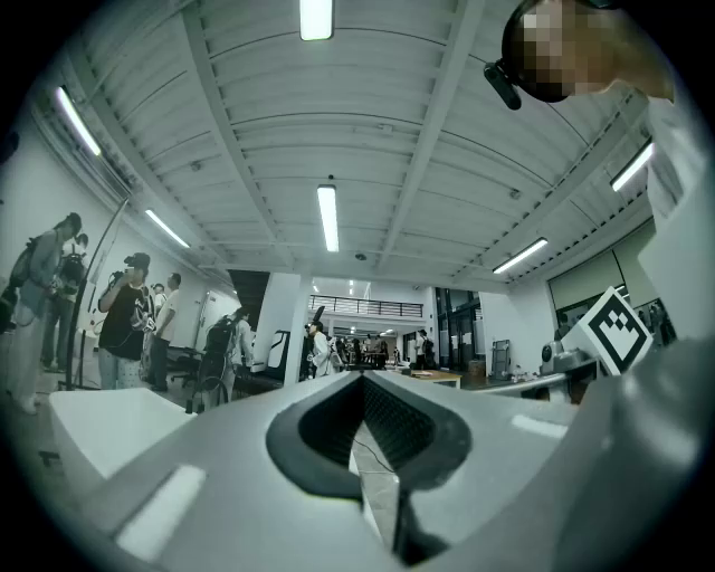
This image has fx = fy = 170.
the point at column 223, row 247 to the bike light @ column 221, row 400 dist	Not in frame
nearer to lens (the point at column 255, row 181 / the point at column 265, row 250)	The point at column 255, row 181
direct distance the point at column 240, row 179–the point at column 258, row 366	3.29 meters
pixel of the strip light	column 327, row 218
